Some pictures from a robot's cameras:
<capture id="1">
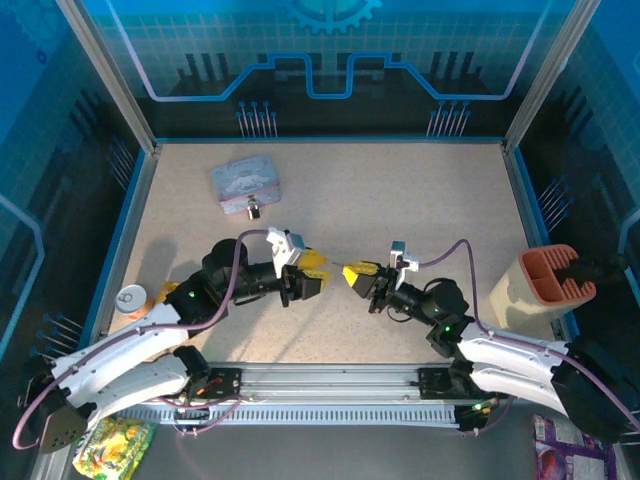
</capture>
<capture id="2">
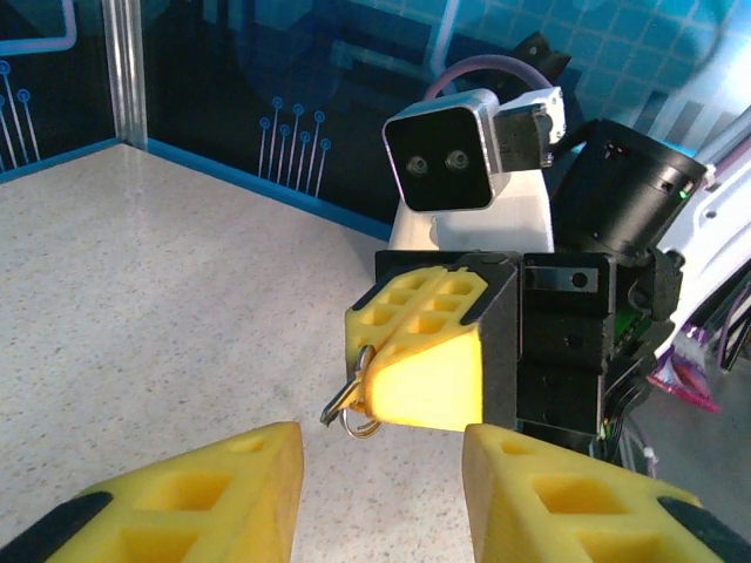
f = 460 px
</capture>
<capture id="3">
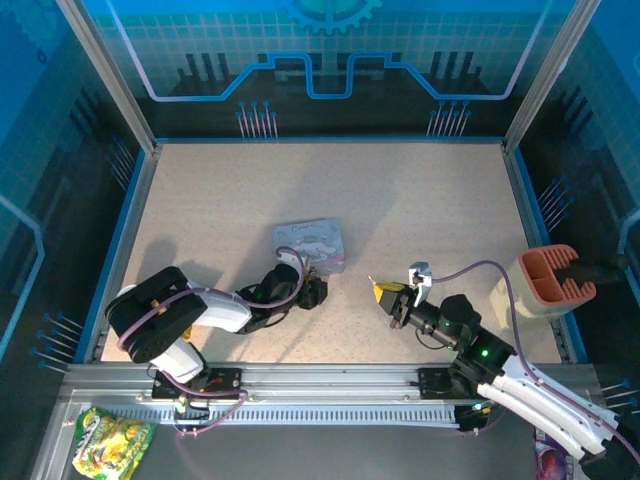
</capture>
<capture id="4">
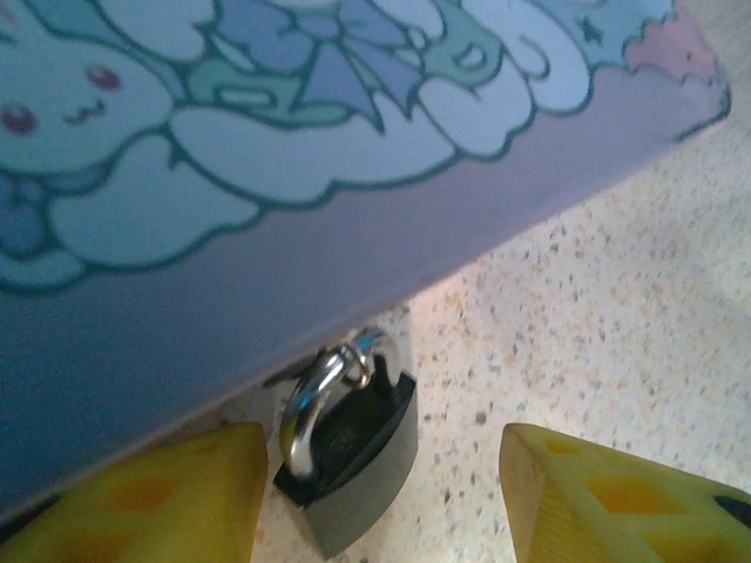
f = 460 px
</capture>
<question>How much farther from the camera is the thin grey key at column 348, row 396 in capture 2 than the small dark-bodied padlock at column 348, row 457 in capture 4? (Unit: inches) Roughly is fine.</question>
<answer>2 inches</answer>
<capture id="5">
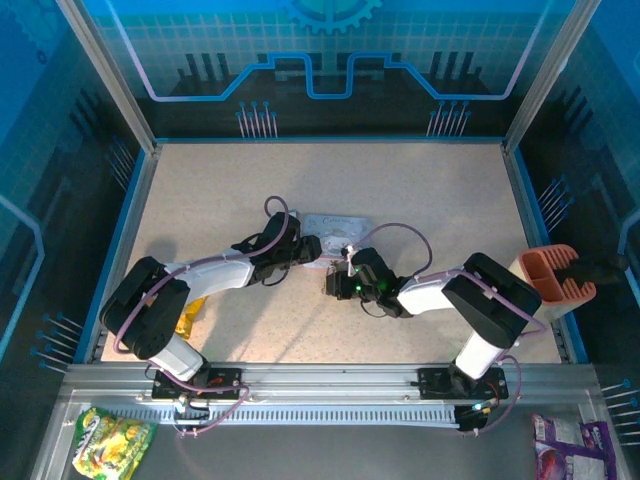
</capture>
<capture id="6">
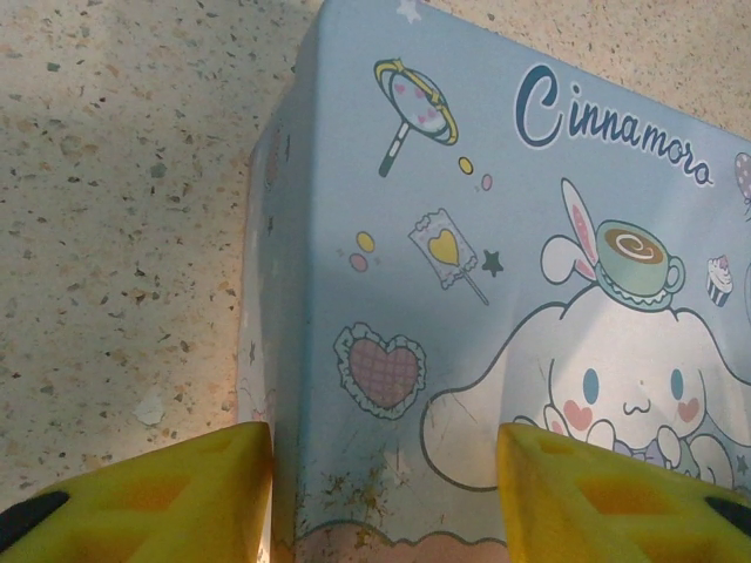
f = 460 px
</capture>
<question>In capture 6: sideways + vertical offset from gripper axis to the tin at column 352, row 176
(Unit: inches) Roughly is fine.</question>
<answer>Left: 0 inches / up: 2 inches</answer>
